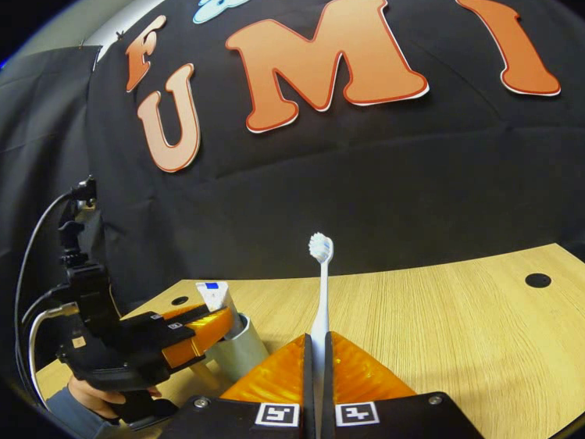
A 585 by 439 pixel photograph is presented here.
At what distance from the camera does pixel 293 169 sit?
487 mm

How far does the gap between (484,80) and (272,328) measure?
1.997 feet

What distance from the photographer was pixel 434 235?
0.418 metres

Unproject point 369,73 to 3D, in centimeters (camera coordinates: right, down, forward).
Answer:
(12.5, -28.8, 34.9)

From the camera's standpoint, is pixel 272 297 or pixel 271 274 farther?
pixel 271 274

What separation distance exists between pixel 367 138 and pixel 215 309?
14.89 inches

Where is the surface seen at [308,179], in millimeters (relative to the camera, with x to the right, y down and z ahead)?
(31, -89, 481)

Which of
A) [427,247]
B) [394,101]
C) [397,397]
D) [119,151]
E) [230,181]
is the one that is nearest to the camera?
[397,397]

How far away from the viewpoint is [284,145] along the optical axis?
47.4cm

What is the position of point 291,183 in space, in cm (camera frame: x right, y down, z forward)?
(-0.2, -8.3, 50.0)

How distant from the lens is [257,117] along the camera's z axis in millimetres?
470

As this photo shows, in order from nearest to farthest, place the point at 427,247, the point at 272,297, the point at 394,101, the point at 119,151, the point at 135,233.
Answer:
the point at 394,101
the point at 427,247
the point at 272,297
the point at 119,151
the point at 135,233

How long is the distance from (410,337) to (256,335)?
0.200 meters

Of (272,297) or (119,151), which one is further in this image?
(119,151)

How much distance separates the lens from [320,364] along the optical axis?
0.110 metres

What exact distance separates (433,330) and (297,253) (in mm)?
348

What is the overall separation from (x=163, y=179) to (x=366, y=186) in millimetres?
565

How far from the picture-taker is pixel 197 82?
496 millimetres

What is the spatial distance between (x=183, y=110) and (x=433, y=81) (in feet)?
1.874

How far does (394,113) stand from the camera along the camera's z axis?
365 mm

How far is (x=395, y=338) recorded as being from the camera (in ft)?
0.914

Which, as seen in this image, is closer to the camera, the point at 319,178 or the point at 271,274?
the point at 319,178

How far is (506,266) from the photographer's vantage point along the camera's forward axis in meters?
0.326
